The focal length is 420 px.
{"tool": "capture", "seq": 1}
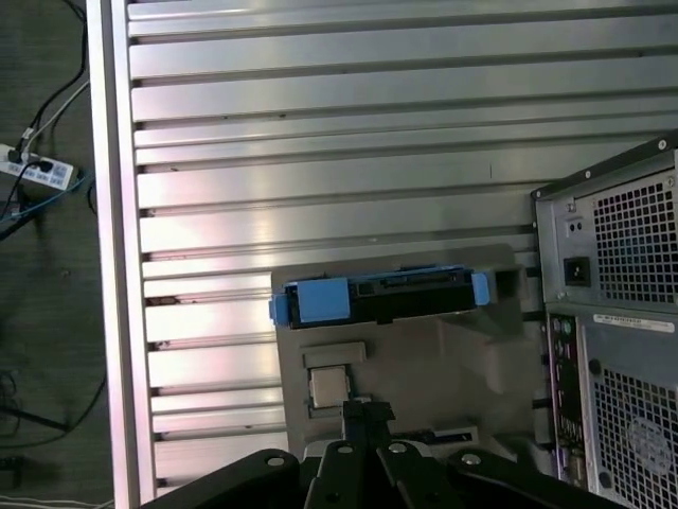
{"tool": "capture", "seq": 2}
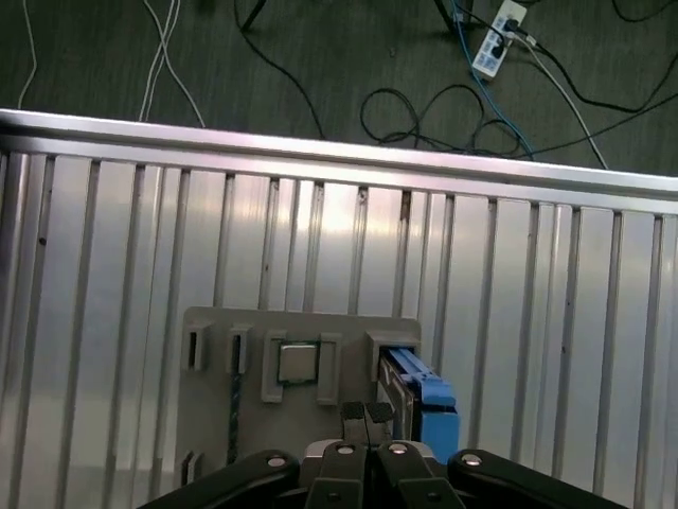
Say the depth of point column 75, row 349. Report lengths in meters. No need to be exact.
0.37 m

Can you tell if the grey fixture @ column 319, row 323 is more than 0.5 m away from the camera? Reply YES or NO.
NO

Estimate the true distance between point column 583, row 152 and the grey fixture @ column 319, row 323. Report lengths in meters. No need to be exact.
1.23 m

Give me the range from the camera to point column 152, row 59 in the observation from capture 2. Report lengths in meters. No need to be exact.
1.22 m

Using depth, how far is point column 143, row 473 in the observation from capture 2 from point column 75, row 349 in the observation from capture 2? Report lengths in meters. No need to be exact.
0.12 m

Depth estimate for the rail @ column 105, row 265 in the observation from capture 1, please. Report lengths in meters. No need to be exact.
0.37 m

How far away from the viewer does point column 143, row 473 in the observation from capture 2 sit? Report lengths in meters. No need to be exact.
0.37 m

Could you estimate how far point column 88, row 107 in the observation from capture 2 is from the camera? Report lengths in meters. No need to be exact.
1.22 m

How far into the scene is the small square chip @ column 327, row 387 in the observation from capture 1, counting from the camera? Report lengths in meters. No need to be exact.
0.36 m

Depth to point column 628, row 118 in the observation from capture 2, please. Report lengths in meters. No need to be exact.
1.27 m

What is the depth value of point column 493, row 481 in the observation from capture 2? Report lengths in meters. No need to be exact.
0.10 m

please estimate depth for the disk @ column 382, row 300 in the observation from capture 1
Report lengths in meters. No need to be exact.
0.22 m

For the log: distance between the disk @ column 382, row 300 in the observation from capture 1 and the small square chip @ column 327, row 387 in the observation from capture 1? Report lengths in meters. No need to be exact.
0.16 m

